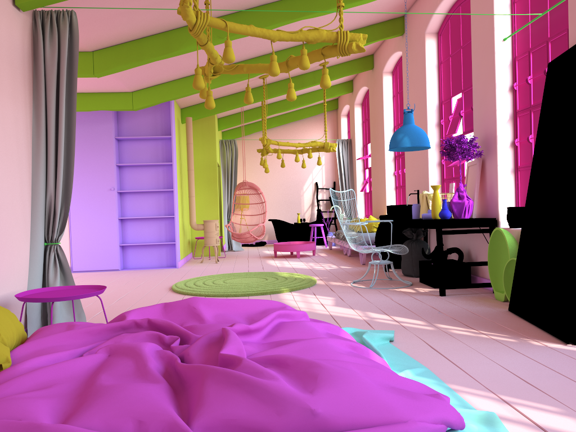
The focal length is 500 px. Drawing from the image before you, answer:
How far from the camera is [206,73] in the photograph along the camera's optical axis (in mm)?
5022

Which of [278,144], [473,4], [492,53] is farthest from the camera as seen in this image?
[278,144]

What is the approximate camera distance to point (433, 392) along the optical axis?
82.8 inches

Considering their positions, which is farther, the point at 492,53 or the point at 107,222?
the point at 107,222

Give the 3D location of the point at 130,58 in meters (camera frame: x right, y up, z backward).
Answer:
(-1.88, 1.95, -5.96)

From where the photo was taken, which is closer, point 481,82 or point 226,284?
point 481,82

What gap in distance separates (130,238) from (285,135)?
668 cm

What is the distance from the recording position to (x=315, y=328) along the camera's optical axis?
2659 millimetres

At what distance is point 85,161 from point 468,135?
37.8 feet

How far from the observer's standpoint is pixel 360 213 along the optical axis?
1235 centimetres

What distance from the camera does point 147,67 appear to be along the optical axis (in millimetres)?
7049

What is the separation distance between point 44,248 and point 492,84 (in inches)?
189

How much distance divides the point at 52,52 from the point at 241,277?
381 centimetres

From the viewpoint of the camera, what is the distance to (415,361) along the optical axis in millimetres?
3111

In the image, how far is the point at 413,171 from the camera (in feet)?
26.5

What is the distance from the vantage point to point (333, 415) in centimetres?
157

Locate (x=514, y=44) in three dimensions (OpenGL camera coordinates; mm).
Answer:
(2431, 1896, -5342)

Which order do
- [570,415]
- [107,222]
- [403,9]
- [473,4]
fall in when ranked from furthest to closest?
[107,222], [403,9], [473,4], [570,415]

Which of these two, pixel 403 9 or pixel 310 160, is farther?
pixel 310 160

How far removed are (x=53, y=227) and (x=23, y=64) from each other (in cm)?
136

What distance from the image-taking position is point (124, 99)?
26.0ft

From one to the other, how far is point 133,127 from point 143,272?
8.64ft

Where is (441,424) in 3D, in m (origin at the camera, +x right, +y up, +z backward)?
(0.55, -0.73, -1.79)
